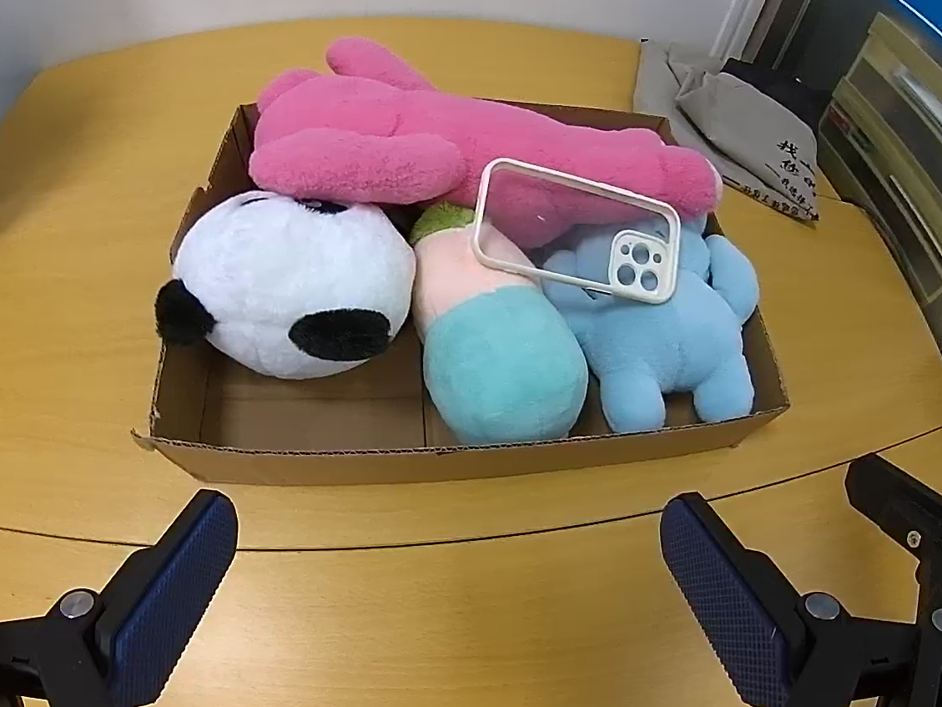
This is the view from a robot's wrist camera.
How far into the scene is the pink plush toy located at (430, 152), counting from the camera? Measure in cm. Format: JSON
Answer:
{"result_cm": 32.5}
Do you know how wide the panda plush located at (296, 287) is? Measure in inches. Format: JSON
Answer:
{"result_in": 4.3}
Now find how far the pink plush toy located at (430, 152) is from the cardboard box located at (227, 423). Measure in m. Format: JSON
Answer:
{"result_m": 0.244}
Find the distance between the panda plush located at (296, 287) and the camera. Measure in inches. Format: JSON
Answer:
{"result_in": 11.1}
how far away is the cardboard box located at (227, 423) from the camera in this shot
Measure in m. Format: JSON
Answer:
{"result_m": 0.358}
